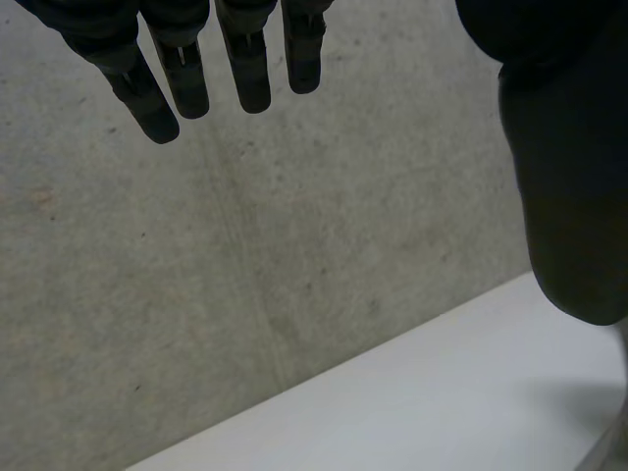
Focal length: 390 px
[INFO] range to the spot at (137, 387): 565mm
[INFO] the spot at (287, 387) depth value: 651mm
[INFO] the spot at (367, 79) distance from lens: 795mm
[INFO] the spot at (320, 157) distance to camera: 730mm
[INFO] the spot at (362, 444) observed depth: 425mm
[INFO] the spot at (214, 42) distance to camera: 677mm
